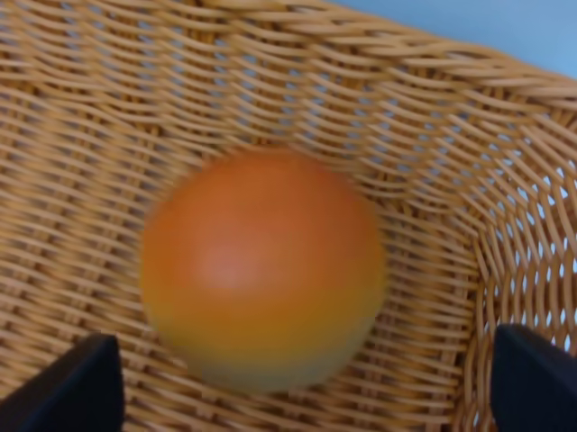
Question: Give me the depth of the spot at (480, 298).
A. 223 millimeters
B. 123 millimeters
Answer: A

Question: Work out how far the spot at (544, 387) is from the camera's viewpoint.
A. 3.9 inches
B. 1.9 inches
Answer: A

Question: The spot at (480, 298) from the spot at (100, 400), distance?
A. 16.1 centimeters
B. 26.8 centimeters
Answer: A

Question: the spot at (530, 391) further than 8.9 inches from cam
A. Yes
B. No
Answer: B

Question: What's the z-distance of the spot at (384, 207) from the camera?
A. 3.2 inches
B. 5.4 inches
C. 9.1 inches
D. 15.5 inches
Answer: C

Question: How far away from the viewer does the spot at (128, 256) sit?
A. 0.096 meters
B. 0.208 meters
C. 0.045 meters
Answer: B

